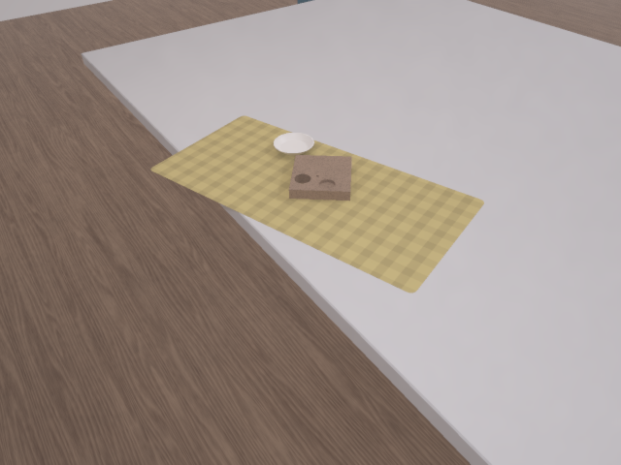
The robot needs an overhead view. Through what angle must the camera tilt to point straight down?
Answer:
about 50°
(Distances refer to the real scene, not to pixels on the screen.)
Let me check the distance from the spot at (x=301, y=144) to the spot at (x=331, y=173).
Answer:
about 13.1 centimeters
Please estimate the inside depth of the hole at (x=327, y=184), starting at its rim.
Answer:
about 0.5 centimeters
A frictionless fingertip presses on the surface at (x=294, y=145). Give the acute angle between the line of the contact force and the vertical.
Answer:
about 0°
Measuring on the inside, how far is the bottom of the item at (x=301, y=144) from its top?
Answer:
about 1.0 centimeters
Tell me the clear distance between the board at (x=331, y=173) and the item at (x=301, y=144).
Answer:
about 1.3 centimeters
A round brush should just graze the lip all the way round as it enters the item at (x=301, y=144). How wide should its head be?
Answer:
about 6.9 centimeters
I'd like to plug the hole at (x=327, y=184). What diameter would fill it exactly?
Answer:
about 2.6 centimeters
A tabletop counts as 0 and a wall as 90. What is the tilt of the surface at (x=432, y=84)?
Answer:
about 0°
